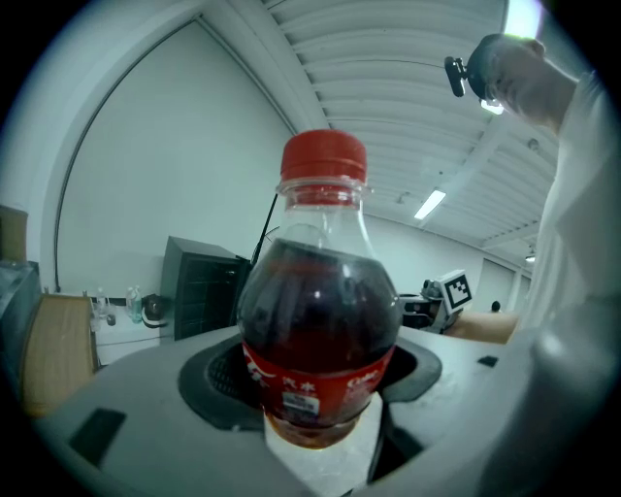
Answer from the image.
Input: Please verify whether the lens is less than 500 centimetres from the point at (x=435, y=251). (Y/N)
Output: Y
Input: Please verify whether the lens is less than 450 centimetres from the point at (x=409, y=202). (Y/N)
Output: Y
Input: Please verify whether the lens is less than 70 centimetres from the point at (x=214, y=309). (Y/N)
Output: N
Input: Please verify whether the lens is less than 300 centimetres from the point at (x=267, y=143). (Y/N)
Output: Y
Input: Please verify whether the lens is less than 700 centimetres from the point at (x=409, y=283). (Y/N)
Output: Y
Input: Please verify whether the lens is less than 120 centimetres from the point at (x=438, y=186). (Y/N)
Output: N
Input: depth of the point at (x=407, y=179)
Spell it out.
Output: two hundred twenty-three centimetres
